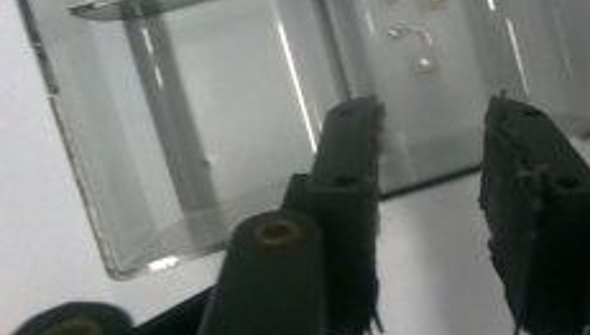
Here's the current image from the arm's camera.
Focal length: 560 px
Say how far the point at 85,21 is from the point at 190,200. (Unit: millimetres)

Estimated: 59 millimetres.

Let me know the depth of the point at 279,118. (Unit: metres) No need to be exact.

It's 0.17 metres away.

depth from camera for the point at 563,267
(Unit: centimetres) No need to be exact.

The depth is 8 centimetres.

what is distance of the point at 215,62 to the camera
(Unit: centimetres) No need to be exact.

I'd estimate 16 centimetres.

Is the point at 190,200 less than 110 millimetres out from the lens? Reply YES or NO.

NO

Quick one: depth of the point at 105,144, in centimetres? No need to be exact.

17 centimetres from the camera.

